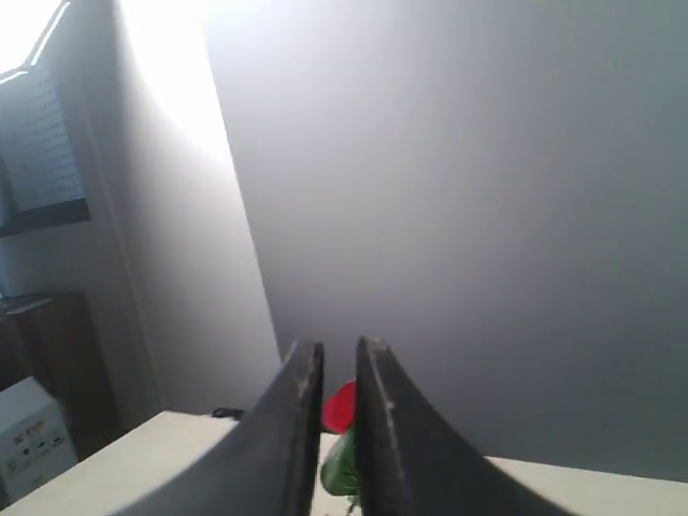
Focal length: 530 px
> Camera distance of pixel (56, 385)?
1.825 metres
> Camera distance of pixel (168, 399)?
1.725 metres
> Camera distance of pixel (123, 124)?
1.492 metres
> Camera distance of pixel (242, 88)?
1.134 metres
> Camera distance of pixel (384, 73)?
0.969 metres
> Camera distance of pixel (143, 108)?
1.425 metres
